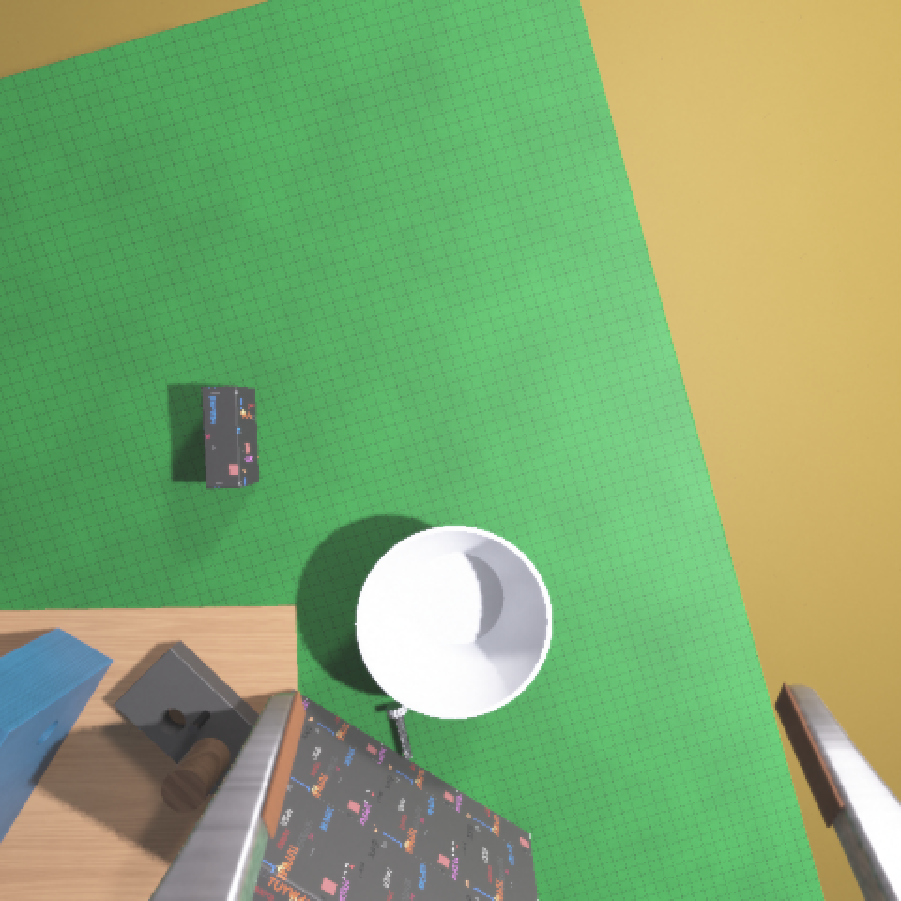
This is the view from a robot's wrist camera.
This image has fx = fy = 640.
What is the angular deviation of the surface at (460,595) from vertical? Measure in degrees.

90

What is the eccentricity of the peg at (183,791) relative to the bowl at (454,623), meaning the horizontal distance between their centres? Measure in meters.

0.192

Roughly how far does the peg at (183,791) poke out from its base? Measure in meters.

0.037

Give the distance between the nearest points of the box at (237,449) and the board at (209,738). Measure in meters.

0.112

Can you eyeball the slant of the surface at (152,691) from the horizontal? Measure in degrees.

0

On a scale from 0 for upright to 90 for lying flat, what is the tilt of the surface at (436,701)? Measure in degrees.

24

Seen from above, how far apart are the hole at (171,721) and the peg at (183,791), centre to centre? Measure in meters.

0.034

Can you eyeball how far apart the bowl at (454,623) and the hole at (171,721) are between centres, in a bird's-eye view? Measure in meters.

0.202

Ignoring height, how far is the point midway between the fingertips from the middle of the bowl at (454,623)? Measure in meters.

0.078

